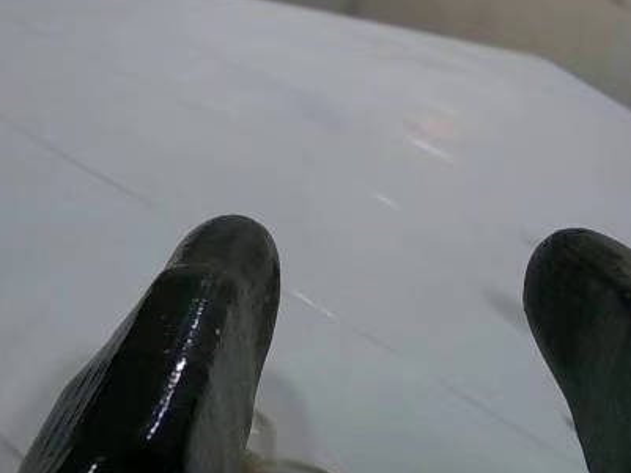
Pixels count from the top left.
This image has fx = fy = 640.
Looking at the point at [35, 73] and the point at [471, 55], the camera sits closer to the point at [35, 73].
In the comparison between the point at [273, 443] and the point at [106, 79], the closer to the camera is the point at [273, 443].
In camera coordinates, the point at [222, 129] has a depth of thirty-eight centimetres.
